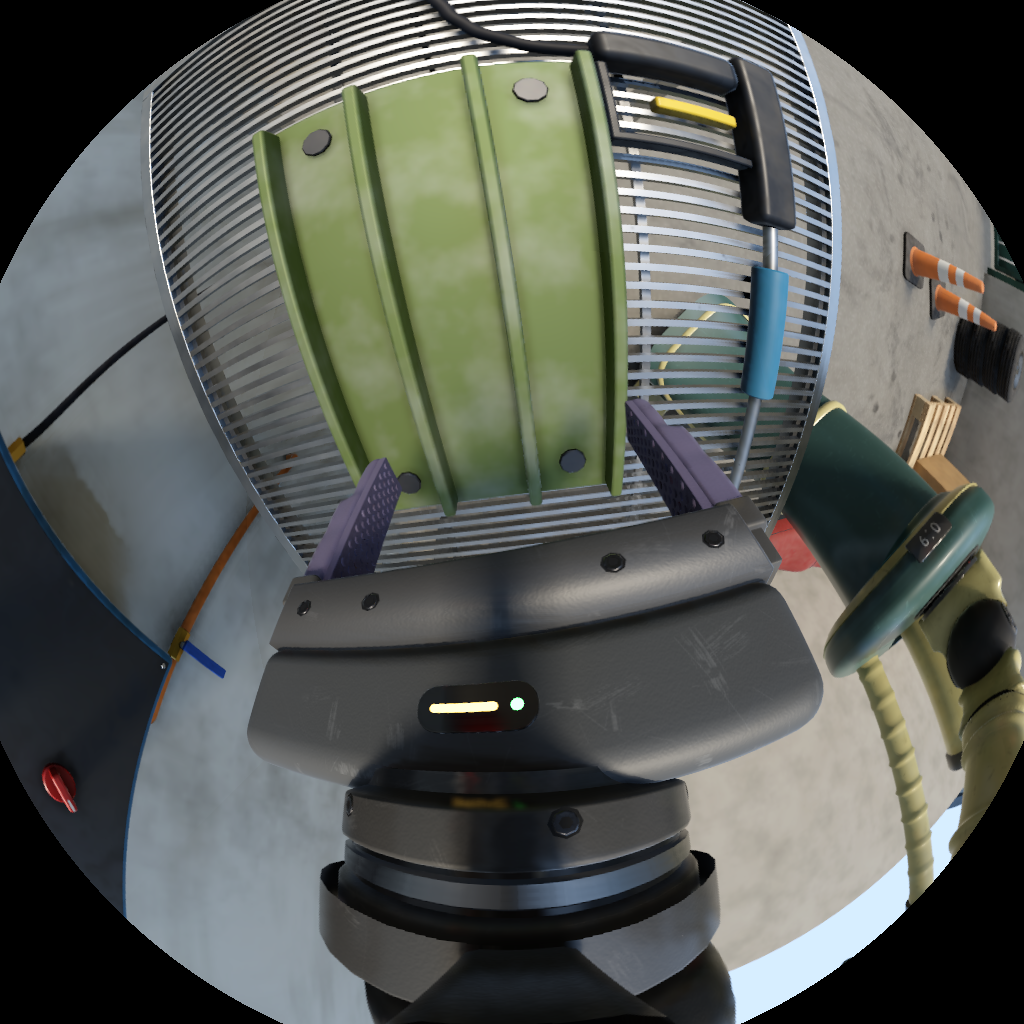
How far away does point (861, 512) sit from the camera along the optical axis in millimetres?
348

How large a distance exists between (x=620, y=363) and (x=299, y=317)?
0.207m

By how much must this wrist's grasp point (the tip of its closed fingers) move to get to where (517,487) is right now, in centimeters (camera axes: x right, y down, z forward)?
(0.8, 0.9, 13.3)

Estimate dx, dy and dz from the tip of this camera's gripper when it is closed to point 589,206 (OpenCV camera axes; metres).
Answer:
(0.050, -0.156, -0.007)

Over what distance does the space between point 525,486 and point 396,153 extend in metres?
0.272

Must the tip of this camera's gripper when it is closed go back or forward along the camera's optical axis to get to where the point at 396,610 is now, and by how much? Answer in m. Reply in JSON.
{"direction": "back", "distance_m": 0.087}

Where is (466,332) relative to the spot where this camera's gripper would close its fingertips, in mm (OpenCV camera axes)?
(-27, -87, 49)

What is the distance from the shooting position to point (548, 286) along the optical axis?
0.590 ft

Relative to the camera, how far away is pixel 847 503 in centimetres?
37.7

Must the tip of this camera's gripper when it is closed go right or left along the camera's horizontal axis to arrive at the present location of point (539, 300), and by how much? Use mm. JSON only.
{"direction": "right", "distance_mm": 21}

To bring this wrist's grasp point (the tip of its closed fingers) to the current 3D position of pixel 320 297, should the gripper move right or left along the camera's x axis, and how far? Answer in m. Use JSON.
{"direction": "left", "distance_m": 0.127}

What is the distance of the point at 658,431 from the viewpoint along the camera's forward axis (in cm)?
11.2

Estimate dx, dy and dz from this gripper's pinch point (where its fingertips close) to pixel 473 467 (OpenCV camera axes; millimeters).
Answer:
(-28, -6, 119)

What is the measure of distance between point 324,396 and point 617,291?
19.9cm

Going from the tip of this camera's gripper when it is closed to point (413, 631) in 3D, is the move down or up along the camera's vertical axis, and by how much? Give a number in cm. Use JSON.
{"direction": "down", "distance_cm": 5.2}

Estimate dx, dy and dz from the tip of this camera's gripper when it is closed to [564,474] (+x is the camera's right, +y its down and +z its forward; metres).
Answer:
(0.046, -0.001, 0.126)

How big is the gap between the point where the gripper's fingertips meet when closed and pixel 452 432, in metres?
0.110

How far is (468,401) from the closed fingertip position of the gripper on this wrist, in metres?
0.099

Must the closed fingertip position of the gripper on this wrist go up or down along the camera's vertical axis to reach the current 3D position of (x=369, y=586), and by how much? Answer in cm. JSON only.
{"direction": "down", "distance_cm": 4.7}

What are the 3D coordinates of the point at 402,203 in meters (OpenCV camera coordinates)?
(-0.067, -0.188, 0.137)
